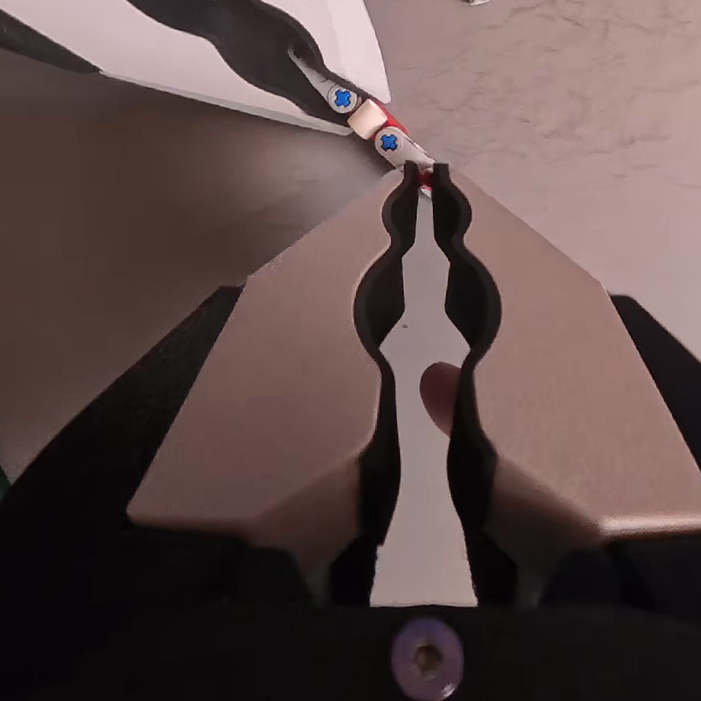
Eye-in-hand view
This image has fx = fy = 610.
Point (163, 47) and point (278, 618): which is further from the camera? Answer: Point (163, 47).
How far away does point (203, 208) sit from the point where this was shot in centimetres? Answer: 19.3 centimeters.
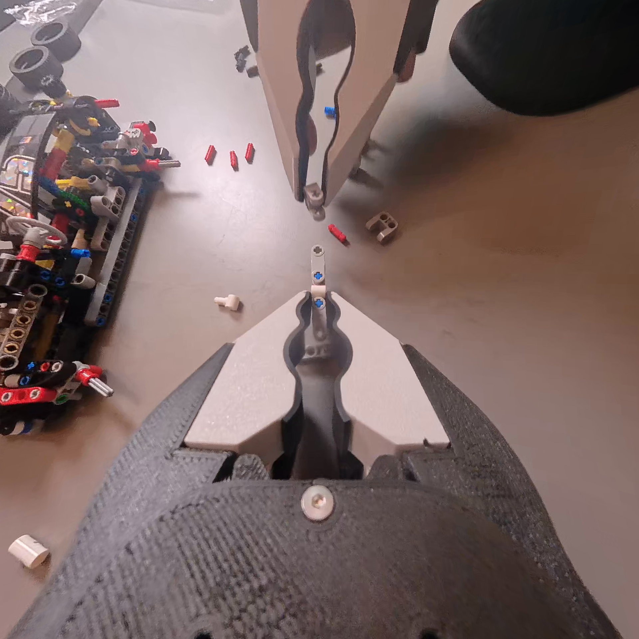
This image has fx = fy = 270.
Point (211, 411) and point (581, 274): which is further from the camera? Answer: Point (581, 274).
How far away does the grey link near (318, 273) sit from the point where this was shot in centimetres? Answer: 15.0 centimeters.
